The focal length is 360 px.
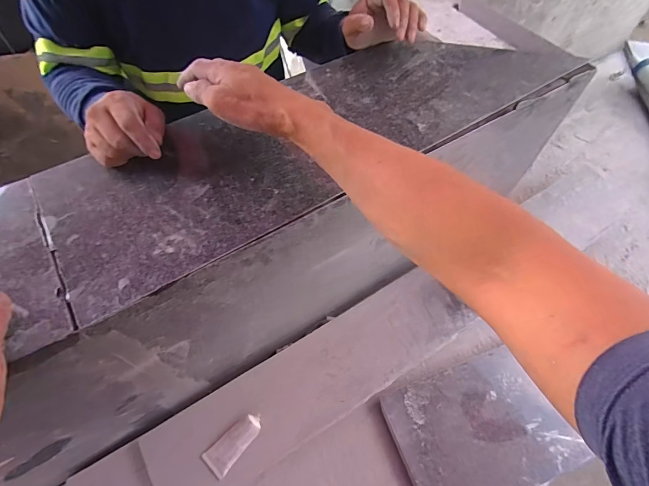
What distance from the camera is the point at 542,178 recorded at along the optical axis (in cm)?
101.3

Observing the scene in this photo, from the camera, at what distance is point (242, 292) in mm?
445

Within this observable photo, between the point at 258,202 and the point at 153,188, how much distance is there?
0.407ft

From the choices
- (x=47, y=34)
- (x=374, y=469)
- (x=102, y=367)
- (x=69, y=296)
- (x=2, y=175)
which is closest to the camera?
(x=69, y=296)

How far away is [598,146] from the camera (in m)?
1.095

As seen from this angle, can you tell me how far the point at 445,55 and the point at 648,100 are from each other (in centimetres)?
107.2

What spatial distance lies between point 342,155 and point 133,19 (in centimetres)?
45.1

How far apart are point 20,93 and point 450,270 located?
1.736 m

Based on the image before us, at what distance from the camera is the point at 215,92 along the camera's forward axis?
35.8cm

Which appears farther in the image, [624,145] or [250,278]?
[624,145]

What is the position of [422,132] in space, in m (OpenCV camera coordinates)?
(0.128, -0.145, 0.471)

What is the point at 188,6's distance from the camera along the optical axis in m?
0.547

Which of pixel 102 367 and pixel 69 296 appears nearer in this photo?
pixel 69 296

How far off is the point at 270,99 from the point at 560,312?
29.6cm

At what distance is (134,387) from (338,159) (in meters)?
0.402

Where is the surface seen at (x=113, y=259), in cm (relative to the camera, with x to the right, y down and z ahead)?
(-21.2, 1.6, 36.1)

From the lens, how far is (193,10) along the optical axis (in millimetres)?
553

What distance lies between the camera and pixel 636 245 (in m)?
0.907

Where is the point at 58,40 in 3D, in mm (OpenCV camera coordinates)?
(-397, -303, 537)

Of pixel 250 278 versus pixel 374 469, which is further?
pixel 374 469

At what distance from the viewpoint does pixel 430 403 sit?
2.171ft

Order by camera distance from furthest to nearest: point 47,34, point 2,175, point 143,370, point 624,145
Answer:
point 2,175, point 624,145, point 47,34, point 143,370

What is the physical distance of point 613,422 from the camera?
0.159 m
